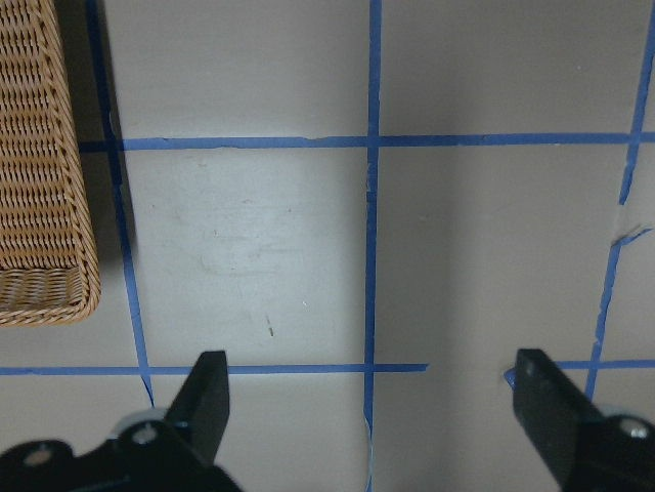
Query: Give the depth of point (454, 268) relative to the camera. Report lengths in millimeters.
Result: 472 mm
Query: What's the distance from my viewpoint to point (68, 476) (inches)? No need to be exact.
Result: 4 in
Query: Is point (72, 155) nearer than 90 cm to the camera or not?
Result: yes
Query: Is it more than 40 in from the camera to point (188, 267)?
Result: no
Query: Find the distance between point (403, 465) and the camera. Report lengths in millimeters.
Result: 546 mm
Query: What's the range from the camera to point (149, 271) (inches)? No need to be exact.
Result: 19 in
